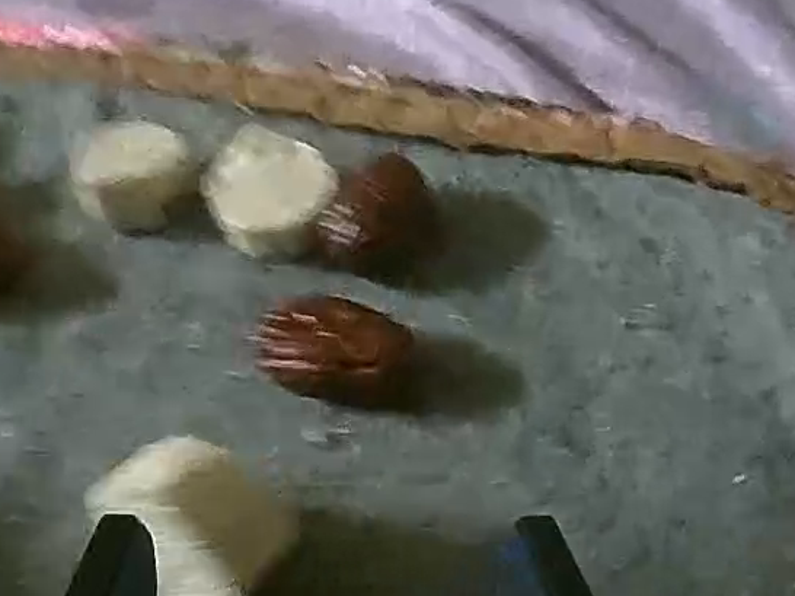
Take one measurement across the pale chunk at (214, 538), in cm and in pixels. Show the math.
Actual size ~ 2.8 cm
Opposite edges: (140, 448), (257, 590)
Size in pixels = sqrt((257 - 140)**2 + (590 - 448)**2) = 184 px
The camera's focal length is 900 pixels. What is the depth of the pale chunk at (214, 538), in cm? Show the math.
Depth = focal length * actual size / size in pixels = 900 * 2.8 / 184 = 13.7 cm
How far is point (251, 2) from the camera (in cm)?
25.9
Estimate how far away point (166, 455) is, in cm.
13.5
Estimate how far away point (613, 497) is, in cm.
15.0
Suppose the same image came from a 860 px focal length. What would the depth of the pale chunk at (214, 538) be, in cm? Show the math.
Depth = focal length * actual size / size in pixels = 860 * 2.8 / 184 = 13.1 cm
